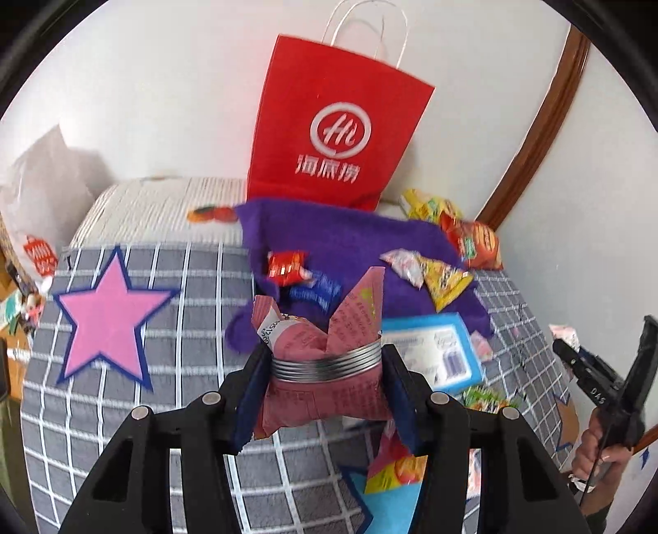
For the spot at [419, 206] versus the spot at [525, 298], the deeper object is the spot at [525, 298].
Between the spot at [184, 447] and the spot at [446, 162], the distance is 65.3 cm.
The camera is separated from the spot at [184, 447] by 5.1 cm.
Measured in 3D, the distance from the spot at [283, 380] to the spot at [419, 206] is 47.7 cm.
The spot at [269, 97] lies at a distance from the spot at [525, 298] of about 77.6 cm.
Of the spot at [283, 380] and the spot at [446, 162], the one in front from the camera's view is the spot at [283, 380].
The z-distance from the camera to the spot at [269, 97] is 24.0 cm.
